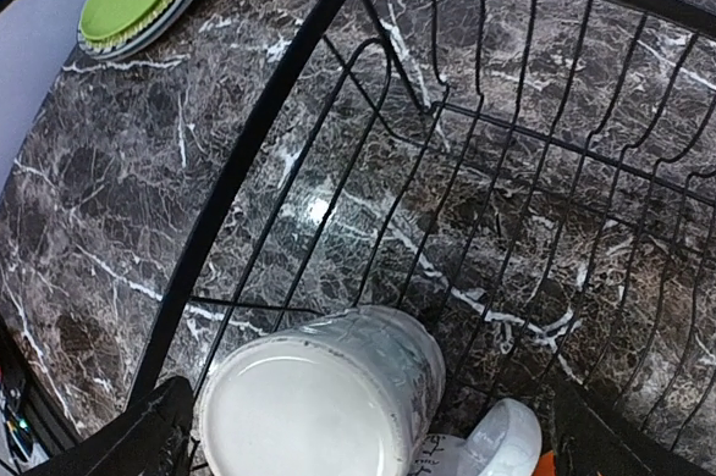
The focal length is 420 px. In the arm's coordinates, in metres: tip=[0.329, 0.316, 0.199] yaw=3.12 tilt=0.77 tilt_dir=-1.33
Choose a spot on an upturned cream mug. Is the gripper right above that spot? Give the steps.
Upturned cream mug: pixel (321, 404)
Where the gripper would land: (400, 387)
Offset right in the image ~ -0.023 m
Offset up in the image ~ -0.005 m
Image right, in the arm's axes = (cos(yaw), sin(yaw)) = (cos(3.12), sin(3.12)) = (-1.000, 0.022)
Image up, in the arm's axes = (-sin(yaw), cos(yaw)) = (-0.022, -1.000)
Move = offset right * image right + offset up * image up = -0.023 * (-1.000, 0.022) + (-0.005) * (-0.022, -1.000) = (0.023, 0.004) m
New position = tip + move = (0.329, 0.316) + (0.023, 0.004) = (0.352, 0.320) m
Distance to move = sqrt(0.023**2 + 0.004**2) = 0.023 m
Lined up (within 0.02 m)? 0.023 >= 0.02, so no
